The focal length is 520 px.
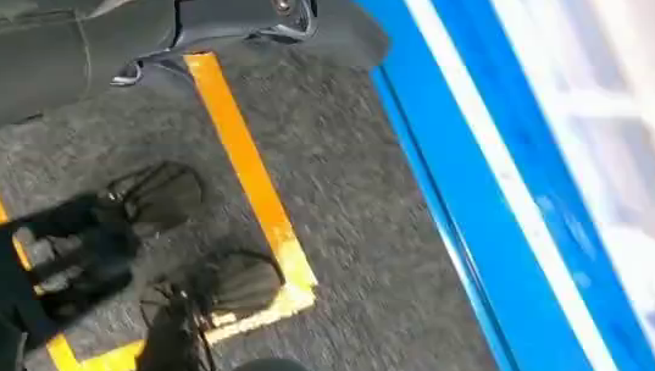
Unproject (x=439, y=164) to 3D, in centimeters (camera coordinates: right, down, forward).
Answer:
(9.6, -1.9, 47.1)

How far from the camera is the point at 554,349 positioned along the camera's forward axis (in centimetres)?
48.8

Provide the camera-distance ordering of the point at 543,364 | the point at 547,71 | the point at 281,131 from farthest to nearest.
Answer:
the point at 281,131 → the point at 543,364 → the point at 547,71

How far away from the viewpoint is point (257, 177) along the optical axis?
0.717 metres

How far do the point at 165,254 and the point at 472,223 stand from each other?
1.494 ft

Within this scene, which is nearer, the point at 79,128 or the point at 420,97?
the point at 420,97

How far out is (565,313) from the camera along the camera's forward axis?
478 millimetres

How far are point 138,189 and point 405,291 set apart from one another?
399 mm

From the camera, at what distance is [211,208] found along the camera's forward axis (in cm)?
72.8

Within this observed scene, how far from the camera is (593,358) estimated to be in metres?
0.476

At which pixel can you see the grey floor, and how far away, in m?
(378, 294), 0.729 m

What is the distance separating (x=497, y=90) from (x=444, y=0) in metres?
0.062

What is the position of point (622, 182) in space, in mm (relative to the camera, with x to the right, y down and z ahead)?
(117, -1, 222)

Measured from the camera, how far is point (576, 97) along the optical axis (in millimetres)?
222

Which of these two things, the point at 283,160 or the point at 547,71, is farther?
the point at 283,160

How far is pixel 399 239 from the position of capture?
716 mm

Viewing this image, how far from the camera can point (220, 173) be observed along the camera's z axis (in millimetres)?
721

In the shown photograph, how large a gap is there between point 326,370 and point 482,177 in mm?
417
